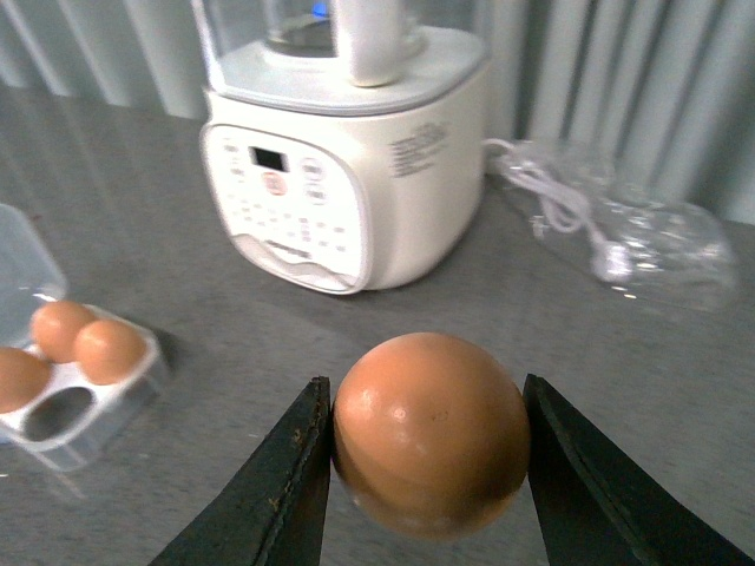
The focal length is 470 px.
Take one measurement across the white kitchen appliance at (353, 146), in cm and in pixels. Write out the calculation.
Real size ≈ 22.4 cm
Endpoints: (202, 146), (481, 146)
Size in the image = 481 − 202 = 279 px
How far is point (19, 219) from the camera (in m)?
0.314
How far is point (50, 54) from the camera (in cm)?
82.3
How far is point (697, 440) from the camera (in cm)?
29.7
